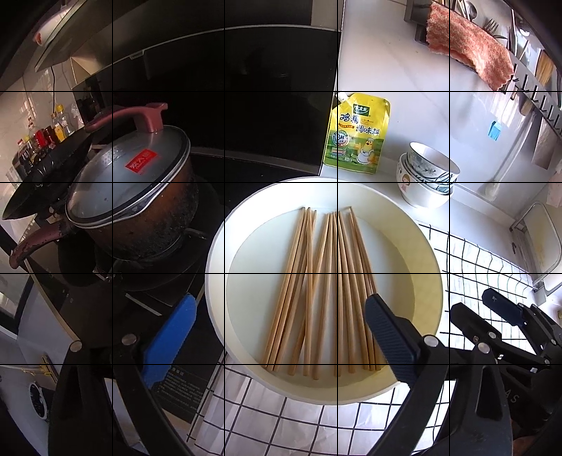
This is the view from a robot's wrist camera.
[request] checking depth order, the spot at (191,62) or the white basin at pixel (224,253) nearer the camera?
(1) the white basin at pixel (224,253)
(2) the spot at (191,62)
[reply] (1) the white basin at pixel (224,253)
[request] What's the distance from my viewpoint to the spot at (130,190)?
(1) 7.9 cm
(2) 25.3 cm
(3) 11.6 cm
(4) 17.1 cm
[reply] (4) 17.1 cm
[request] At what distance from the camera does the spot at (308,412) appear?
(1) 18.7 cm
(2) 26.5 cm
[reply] (1) 18.7 cm
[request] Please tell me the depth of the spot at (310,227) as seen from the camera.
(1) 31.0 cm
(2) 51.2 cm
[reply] (1) 31.0 cm
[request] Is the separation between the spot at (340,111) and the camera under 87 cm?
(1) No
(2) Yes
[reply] (2) Yes
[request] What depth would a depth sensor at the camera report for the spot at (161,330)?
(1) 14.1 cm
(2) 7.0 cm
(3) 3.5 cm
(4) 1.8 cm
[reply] (2) 7.0 cm
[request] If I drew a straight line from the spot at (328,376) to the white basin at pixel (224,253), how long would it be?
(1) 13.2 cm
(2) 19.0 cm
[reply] (2) 19.0 cm
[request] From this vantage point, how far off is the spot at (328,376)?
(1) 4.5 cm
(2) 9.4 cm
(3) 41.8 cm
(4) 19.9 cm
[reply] (4) 19.9 cm
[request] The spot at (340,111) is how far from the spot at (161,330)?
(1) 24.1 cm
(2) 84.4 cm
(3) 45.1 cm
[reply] (3) 45.1 cm
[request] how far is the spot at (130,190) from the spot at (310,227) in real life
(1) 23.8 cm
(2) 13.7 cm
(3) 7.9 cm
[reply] (1) 23.8 cm
